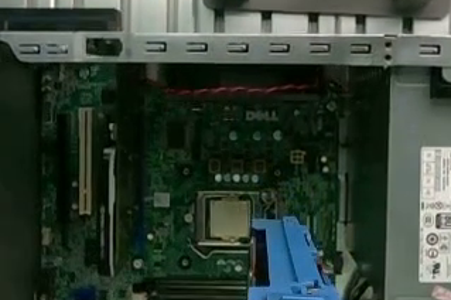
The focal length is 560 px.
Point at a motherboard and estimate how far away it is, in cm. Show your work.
Location: (157, 173)
Edges: (42, 210), (339, 212)
Apparent span = √((339 − 42)² + (212 − 210)²) = 297 px
Physical span ≈ 24.3 cm
Distance from the camera = focal length × physical span ÷ apparent span = 560 × 24.3 ÷ 297 = 45.8 cm
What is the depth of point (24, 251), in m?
0.421
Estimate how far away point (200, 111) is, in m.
0.458
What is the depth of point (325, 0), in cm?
46.4
